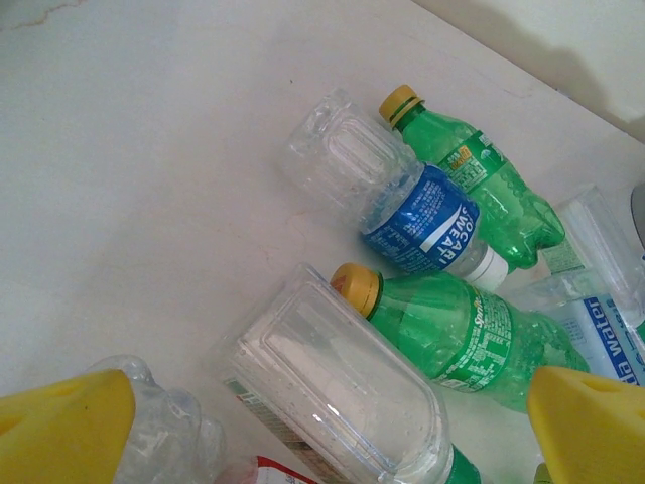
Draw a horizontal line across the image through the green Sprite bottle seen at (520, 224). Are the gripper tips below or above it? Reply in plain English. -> In the image, the gripper tips are below the green Sprite bottle seen at (520, 224).
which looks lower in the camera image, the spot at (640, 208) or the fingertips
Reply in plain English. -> In the camera image, the fingertips appear lower than the spot at (640, 208).
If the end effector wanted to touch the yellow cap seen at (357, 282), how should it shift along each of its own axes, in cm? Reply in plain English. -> In the end effector's own frame, reaching the yellow cap seen at (357, 282) takes a move of 1.5 cm right, 3.2 cm down and 10.1 cm forward.
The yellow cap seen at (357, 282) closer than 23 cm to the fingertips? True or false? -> True.
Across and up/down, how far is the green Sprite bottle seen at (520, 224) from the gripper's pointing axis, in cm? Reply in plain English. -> The alignment correction needed for the green Sprite bottle seen at (520, 224) in gripper coordinates is 13.4 cm right and 3.5 cm down.
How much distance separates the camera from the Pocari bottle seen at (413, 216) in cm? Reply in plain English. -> The Pocari bottle seen at (413, 216) sits about 22.5 cm away.
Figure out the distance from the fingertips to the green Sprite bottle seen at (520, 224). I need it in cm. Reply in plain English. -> Roughly 22.9 cm.
